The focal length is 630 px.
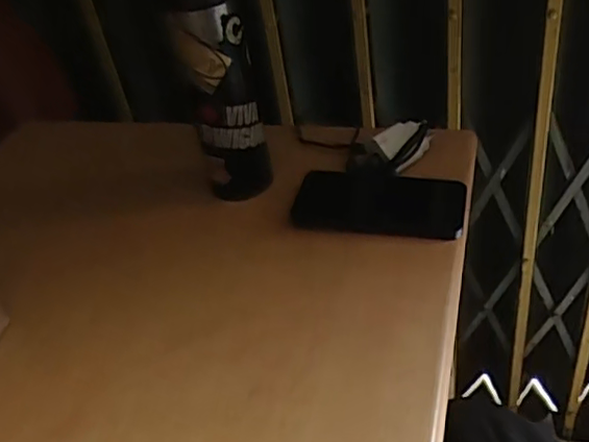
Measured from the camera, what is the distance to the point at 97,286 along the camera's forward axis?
1.848 ft

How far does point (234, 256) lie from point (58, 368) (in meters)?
0.165

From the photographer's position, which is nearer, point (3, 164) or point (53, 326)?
point (53, 326)

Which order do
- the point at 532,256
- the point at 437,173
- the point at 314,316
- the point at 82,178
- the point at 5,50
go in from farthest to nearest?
the point at 532,256 → the point at 5,50 → the point at 82,178 → the point at 437,173 → the point at 314,316

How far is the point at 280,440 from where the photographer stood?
0.415m

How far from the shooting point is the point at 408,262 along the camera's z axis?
52.5 cm

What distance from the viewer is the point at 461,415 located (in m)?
0.564

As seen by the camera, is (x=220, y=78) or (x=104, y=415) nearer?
(x=104, y=415)

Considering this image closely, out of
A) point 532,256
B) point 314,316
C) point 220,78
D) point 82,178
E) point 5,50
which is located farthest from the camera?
point 532,256

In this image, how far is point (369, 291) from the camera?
0.506m

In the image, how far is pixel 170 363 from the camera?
1.583 ft

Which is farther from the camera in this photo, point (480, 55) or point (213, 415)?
point (480, 55)

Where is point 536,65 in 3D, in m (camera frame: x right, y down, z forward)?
(0.340, -0.219, 0.865)

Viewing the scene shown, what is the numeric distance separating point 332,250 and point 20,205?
1.125 feet

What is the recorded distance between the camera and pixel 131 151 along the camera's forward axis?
72.7cm

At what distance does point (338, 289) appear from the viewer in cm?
51.2

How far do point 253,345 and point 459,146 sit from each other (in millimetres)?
312

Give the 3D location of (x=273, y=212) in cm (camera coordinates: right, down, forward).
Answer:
(-2.0, -0.8, 59.8)

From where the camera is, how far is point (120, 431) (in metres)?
0.438

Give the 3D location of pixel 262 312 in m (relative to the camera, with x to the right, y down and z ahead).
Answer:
(-0.026, 0.073, 0.505)

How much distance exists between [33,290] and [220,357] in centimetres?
19.3

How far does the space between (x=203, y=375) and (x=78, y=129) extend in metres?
0.444

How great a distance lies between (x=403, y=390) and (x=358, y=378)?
3.4 centimetres
